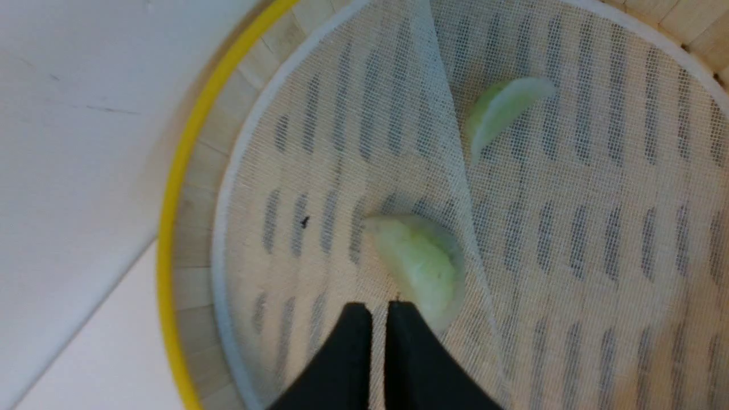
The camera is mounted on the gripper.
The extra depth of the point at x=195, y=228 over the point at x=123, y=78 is 4.6 cm.
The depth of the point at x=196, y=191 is 23.0 cm.
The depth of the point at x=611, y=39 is 23.3 cm.
